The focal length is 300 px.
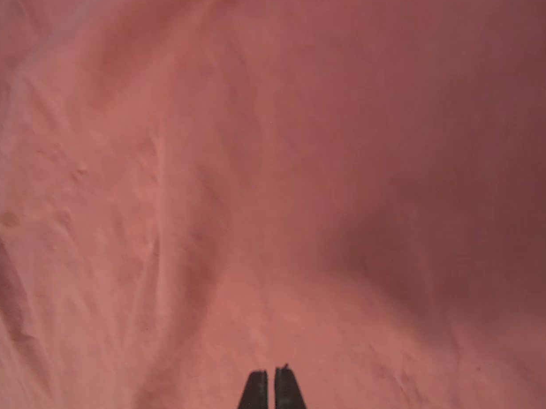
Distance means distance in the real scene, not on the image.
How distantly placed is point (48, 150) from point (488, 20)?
9.39 inches

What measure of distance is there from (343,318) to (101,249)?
0.147 m

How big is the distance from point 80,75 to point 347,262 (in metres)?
0.181

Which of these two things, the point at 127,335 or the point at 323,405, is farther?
the point at 127,335

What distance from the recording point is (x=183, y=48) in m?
0.151

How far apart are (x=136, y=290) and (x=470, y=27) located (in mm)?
195

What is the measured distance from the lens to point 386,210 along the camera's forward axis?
122 mm

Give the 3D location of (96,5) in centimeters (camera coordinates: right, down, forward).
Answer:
(-10.0, -10.4, 17.0)

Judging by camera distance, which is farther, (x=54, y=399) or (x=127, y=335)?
(x=54, y=399)

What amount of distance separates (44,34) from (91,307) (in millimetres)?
163

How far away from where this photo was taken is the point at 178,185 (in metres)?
0.156

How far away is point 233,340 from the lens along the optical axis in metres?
0.150

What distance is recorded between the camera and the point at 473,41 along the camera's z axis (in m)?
0.109

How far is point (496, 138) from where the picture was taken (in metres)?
0.108

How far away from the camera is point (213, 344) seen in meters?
0.155

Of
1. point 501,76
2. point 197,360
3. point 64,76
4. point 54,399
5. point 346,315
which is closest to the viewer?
point 501,76

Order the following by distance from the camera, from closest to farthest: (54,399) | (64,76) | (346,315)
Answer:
(346,315), (64,76), (54,399)

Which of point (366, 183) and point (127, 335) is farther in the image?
point (127, 335)

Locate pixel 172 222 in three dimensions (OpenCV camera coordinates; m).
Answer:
(-0.054, 0.009, 0.159)

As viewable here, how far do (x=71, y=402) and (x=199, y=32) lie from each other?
0.240 m

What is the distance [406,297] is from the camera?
0.398ft

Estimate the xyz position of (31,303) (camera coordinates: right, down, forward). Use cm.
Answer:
(-17.5, 6.8, 21.0)

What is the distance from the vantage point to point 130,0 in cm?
16.1
